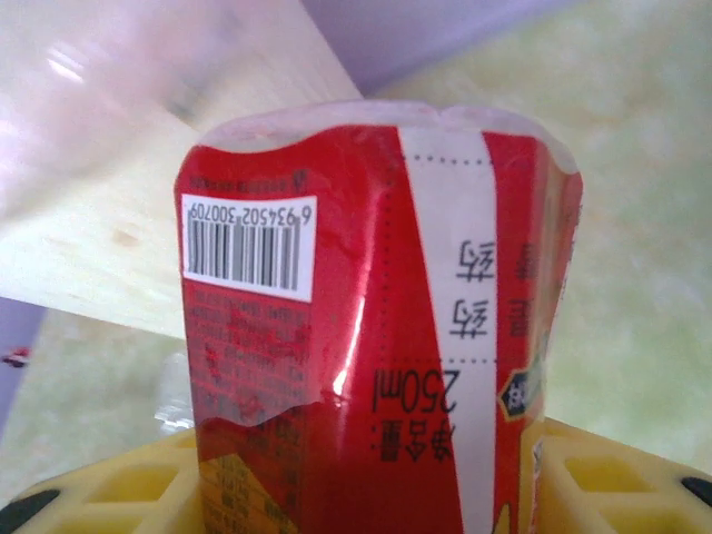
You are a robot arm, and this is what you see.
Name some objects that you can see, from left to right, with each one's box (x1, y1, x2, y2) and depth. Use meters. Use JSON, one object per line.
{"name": "light wooden board", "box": [0, 0, 359, 337], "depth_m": 0.175}
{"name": "clear plastic wrapper", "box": [0, 0, 238, 215], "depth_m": 0.131}
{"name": "clear plastic wrapper", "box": [176, 101, 582, 534], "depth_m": 0.052}

